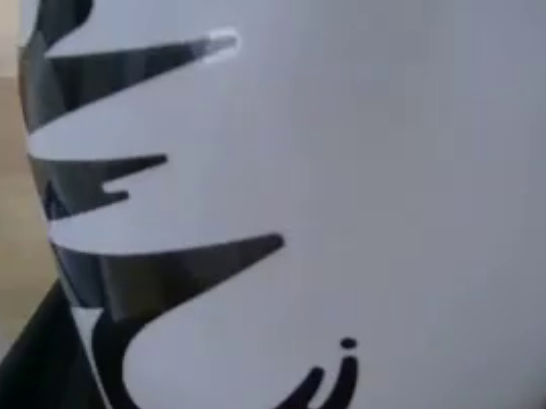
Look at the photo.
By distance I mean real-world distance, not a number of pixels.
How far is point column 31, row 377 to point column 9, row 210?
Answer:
Approx. 28.4 cm.
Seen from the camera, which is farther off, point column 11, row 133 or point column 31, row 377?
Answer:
Point column 11, row 133.
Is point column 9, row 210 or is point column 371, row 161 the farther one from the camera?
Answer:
Point column 9, row 210.
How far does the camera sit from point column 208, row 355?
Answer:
Approx. 6.6 cm.
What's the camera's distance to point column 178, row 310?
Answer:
Approx. 6.5 cm.
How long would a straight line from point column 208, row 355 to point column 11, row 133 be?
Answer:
Approx. 40.2 cm.
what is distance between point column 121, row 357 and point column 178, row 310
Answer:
Approx. 1.1 cm.
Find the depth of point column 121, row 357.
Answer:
Approx. 7.1 cm.
